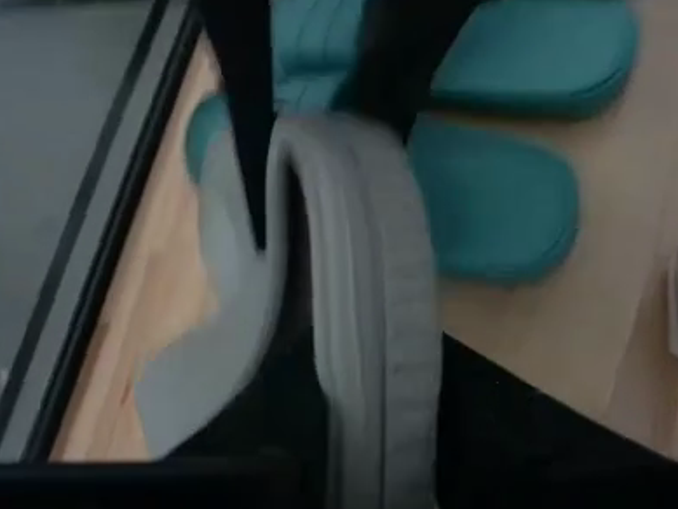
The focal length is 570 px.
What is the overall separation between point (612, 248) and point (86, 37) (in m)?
2.405

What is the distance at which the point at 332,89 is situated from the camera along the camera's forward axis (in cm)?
31.7

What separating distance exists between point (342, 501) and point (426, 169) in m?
0.265

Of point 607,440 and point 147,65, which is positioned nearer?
point 607,440

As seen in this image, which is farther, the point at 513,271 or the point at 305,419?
the point at 513,271

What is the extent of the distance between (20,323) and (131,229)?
145.1cm

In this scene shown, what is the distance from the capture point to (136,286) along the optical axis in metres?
0.590

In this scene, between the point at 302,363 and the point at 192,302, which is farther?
the point at 192,302

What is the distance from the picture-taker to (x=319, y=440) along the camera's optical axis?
70 millimetres

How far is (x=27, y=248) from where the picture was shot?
75.18 inches

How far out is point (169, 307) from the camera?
0.567 m

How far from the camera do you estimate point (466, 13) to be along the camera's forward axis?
126mm

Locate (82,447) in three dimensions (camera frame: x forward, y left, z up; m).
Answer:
(0.545, 0.253, -0.190)

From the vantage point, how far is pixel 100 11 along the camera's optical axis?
2.254 m

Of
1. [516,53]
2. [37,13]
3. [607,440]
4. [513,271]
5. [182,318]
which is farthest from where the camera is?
[37,13]

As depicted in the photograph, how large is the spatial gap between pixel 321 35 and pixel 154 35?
1.992m

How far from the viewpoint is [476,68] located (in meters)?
0.335

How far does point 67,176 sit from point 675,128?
202.5 cm

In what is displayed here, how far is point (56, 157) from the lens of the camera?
6.646ft

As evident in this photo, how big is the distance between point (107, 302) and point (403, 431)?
577 millimetres

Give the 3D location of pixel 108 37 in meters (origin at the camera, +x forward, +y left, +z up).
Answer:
(2.175, 0.903, 0.850)

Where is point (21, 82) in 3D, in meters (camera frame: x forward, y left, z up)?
(2.257, 1.299, 0.703)

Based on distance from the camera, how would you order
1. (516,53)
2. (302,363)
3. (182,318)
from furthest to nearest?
(182,318), (516,53), (302,363)
